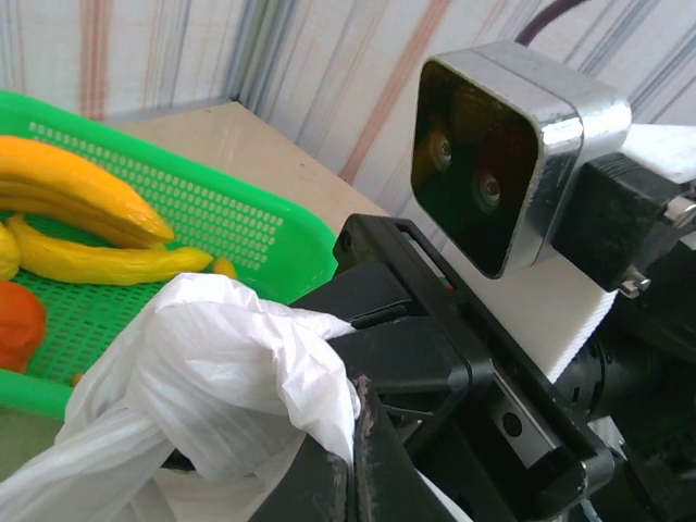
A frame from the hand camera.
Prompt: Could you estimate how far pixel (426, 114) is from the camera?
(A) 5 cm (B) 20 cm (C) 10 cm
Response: (C) 10 cm

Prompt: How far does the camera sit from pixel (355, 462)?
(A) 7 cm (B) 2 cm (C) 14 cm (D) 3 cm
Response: (A) 7 cm

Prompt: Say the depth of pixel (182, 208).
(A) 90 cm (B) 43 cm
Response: (B) 43 cm

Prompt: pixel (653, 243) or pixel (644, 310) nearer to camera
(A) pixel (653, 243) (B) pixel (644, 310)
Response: (A) pixel (653, 243)

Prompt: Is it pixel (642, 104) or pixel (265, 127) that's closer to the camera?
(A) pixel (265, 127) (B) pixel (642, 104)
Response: (B) pixel (642, 104)

